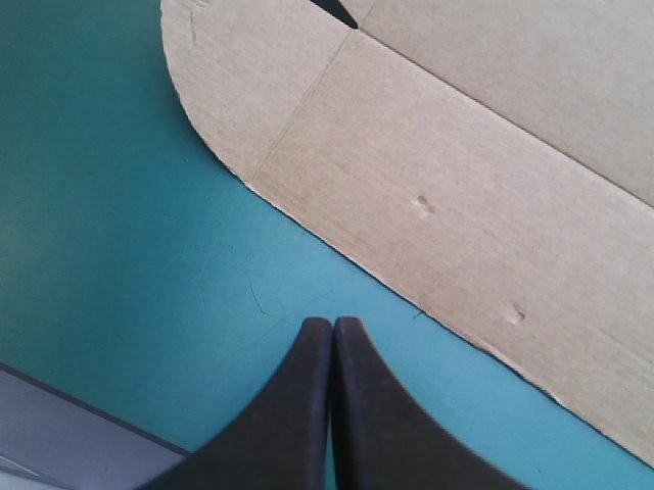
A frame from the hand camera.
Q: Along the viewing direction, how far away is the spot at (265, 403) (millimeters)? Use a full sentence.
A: The spot at (265, 403) appears at a camera distance of 81 mm.
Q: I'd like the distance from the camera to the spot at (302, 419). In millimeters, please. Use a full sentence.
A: The distance between the lens and the spot at (302, 419) is 77 mm.
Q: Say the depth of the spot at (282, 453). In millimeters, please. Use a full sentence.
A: The scene depth at the spot at (282, 453) is 67 mm.
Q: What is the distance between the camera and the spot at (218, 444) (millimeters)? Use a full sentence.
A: Seen from the camera, the spot at (218, 444) lies at a depth of 70 mm.
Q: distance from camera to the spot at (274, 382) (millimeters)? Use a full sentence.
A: The spot at (274, 382) lies at roughly 89 mm from the camera.
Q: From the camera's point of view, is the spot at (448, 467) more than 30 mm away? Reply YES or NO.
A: YES.
